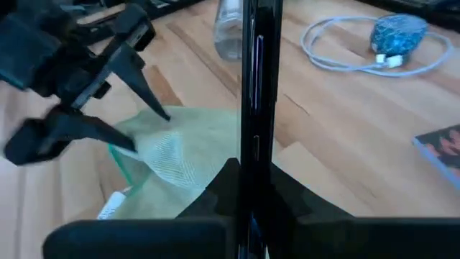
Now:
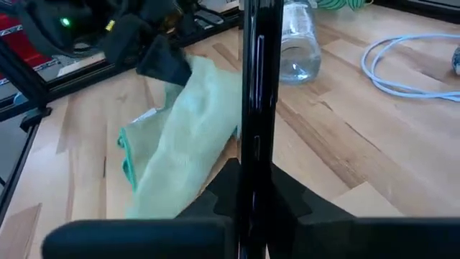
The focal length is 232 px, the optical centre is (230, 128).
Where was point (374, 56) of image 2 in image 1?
[312, 35]
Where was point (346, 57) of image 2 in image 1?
[289, 36]
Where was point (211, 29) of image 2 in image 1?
[165, 9]
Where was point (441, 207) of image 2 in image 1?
[350, 155]
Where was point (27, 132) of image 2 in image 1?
out of view
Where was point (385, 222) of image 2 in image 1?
on the gripper
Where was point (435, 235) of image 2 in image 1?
on the gripper
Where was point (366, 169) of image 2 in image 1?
[297, 131]
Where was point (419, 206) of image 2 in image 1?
[335, 156]
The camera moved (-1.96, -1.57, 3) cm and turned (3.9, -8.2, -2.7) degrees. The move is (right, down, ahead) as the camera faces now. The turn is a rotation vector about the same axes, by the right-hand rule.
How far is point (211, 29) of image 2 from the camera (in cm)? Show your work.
In image 1: (165, 9)
Lens distortion: small
Corrected for the turn = (165, 9) rotated by (-3.9, 8.2, 2.7) degrees = (206, 29)
Parallax in x = 206 - 211 = -5 px, too small to triangulate
Depth ~ 57.3 cm
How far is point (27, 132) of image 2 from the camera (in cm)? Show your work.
In image 1: out of view, so can't triangulate
Depth ~ 48.0 cm
